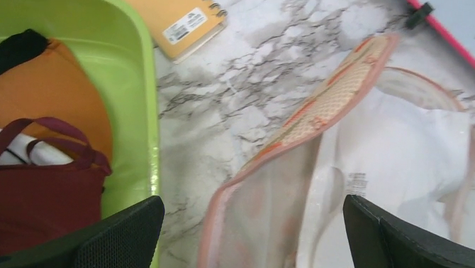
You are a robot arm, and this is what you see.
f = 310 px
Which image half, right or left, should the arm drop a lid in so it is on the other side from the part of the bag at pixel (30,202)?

right

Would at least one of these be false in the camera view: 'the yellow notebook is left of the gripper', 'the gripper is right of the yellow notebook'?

no

